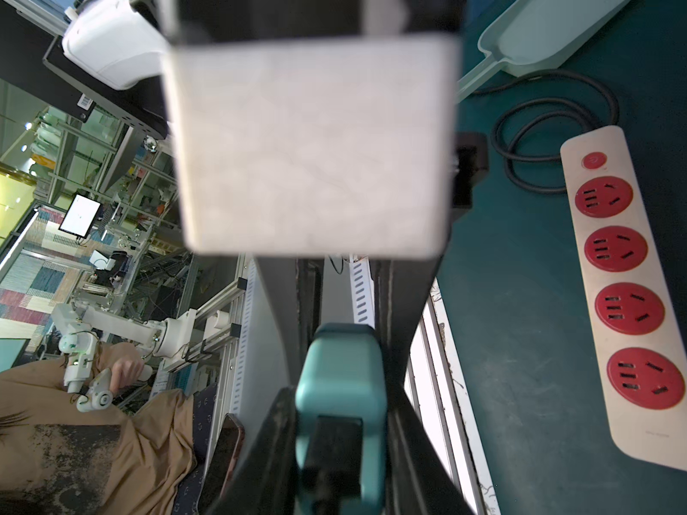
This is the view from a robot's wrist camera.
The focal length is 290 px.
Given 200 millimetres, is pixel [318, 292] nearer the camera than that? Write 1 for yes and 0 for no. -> 1
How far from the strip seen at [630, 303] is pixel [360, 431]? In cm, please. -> approximately 26.4 centimetres
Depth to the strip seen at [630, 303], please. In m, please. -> approximately 0.233 metres
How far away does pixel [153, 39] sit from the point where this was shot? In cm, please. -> approximately 24.9 centimetres
